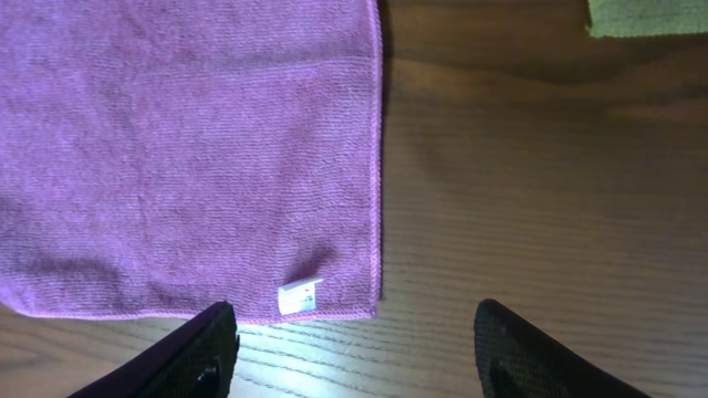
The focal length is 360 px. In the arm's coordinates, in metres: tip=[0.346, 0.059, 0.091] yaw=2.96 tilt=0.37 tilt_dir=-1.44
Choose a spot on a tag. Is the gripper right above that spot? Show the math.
Tag: at (295, 293)
Going straight down, the gripper lands at: (373, 249)
Error right in the picture ~ -0.043 m
Error up in the picture ~ -0.026 m
Picture right, in the arm's axes = (cos(yaw), sin(yaw)) = (cos(2.96), sin(2.96)) = (-0.984, 0.181)
Picture up, in the arm's axes = (-sin(yaw), cos(yaw)) = (-0.181, -0.984)
Move = error right * picture right + error up * picture up = -0.043 * (-0.984, 0.181) + (-0.026) * (-0.181, -0.984) = (0.047, 0.018) m
New position = tip + move = (0.346, 0.059) + (0.047, 0.018) = (0.393, 0.077) m
Length of the move = sqrt(0.047**2 + 0.018**2) = 0.050 m
Lined up (within 0.02 m)? 0.050 >= 0.02, so no
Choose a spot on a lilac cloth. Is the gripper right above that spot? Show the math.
Lilac cloth: at (190, 106)
Going straight down, the gripper lands at: (373, 249)
Error right in the picture ~ -0.102 m
Error up in the picture ~ 0.077 m
Picture right, in the arm's axes = (cos(yaw), sin(yaw)) = (cos(2.96), sin(2.96)) = (-0.984, 0.181)
Picture up, in the arm's axes = (-sin(yaw), cos(yaw)) = (-0.181, -0.984)
Move = error right * picture right + error up * picture up = -0.102 * (-0.984, 0.181) + 0.077 * (-0.181, -0.984) = (0.086, -0.094) m
New position = tip + move = (0.346, 0.059) + (0.086, -0.094) = (0.432, -0.035) m
Length of the move = sqrt(0.086**2 + (-0.094)**2) = 0.127 m
Lined up (within 0.02 m)? 0.127 >= 0.02, so no
